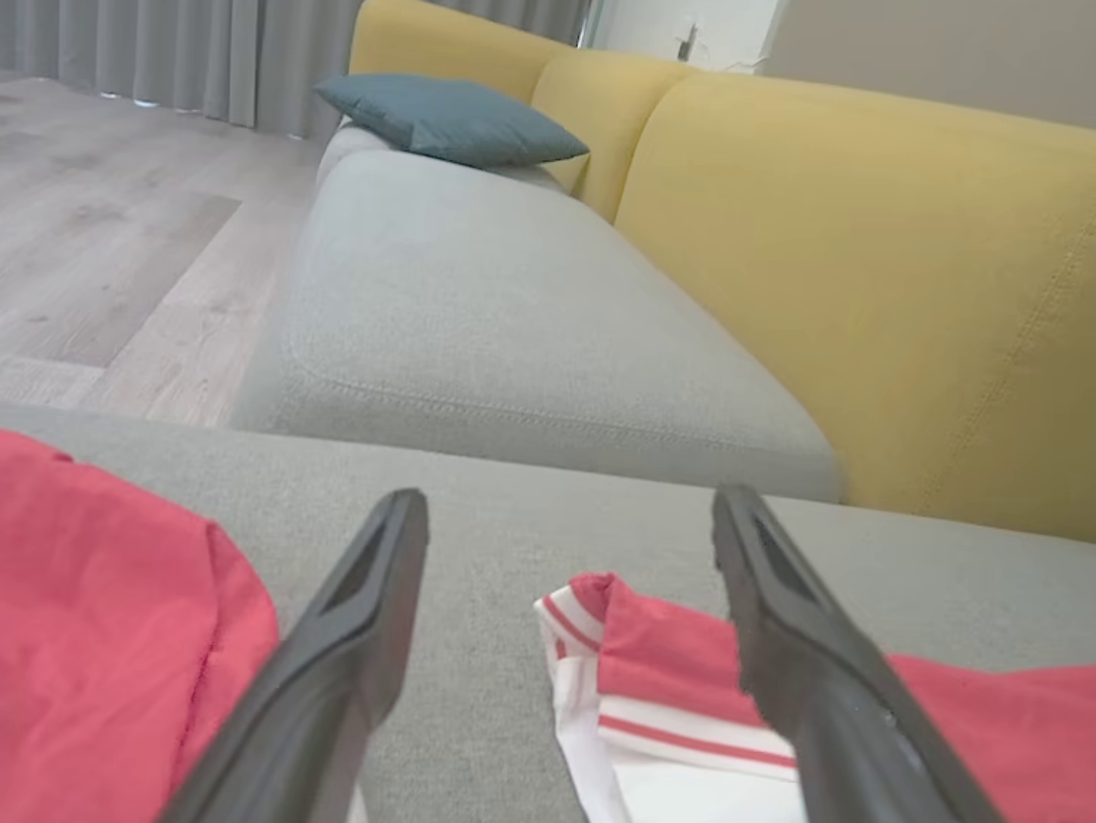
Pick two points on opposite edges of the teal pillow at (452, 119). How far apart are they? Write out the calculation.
Physical size ≈ 65.4 cm
Edges: (315, 89), (586, 149)
Size in pixels = sqrt((586 - 315)^2 + (149 - 89)^2) = 278 px
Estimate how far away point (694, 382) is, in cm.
70.0
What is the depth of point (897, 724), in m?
0.067
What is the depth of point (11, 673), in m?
0.198
